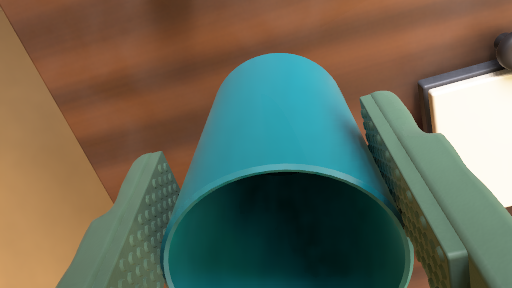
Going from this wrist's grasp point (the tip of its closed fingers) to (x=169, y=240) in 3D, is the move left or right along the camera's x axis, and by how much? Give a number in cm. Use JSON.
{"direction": "left", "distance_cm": 2.6}

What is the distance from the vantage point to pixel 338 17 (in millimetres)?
239

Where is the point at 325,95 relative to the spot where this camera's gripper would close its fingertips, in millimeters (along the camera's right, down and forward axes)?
(21, -17, 2)

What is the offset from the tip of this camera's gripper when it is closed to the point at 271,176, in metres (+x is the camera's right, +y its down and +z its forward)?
(0.004, 0.017, 0.061)

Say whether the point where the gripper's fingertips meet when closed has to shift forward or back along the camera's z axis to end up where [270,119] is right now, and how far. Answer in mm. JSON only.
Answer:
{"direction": "back", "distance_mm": 25}

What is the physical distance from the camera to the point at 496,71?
9.46 inches

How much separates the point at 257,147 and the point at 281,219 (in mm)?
80

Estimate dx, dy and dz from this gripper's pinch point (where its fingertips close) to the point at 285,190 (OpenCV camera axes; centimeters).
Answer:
(1.0, 2.2, 5.1)

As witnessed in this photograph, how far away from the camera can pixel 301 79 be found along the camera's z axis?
15.4 cm

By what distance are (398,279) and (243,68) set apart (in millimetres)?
103

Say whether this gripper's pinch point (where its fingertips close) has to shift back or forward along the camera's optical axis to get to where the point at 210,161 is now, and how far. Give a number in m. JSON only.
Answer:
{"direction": "back", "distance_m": 0.034}

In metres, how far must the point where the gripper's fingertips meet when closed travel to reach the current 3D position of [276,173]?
0.063

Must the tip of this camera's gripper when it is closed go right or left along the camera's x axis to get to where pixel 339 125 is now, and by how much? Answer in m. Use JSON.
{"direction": "right", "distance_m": 0.022}

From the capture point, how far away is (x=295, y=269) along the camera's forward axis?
0.155m

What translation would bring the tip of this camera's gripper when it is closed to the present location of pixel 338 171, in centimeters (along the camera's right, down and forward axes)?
(1.6, 0.7, -4.8)

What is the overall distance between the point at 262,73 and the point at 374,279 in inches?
3.27

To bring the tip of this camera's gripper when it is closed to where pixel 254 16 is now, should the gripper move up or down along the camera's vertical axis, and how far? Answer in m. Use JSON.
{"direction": "up", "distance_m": 0.072}

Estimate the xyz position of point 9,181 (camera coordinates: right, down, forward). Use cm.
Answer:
(-40.5, 6.2, 69.2)

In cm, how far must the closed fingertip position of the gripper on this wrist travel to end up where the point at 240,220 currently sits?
4.2

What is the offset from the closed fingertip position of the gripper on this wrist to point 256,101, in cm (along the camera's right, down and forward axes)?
(-0.3, -1.3, -1.0)
